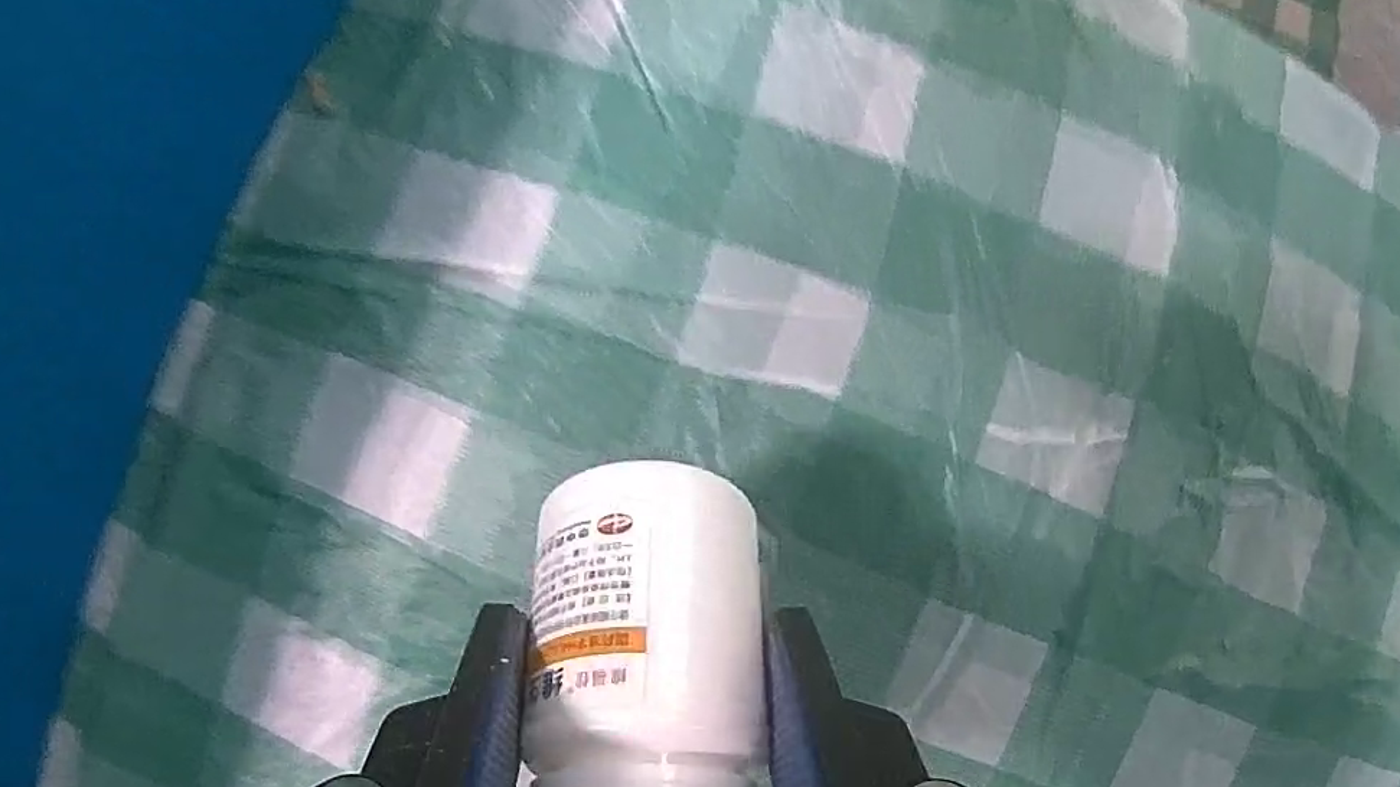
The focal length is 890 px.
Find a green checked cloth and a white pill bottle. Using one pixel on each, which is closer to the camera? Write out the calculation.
Green checked cloth: at (1164, 444), depth ≈ 17.8 cm
White pill bottle: at (643, 737), depth ≈ 9.5 cm
Compare the depths: 9.5 < 17.8
Closer: white pill bottle
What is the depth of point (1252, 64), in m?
0.178
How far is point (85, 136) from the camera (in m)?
0.130
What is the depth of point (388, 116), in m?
0.190
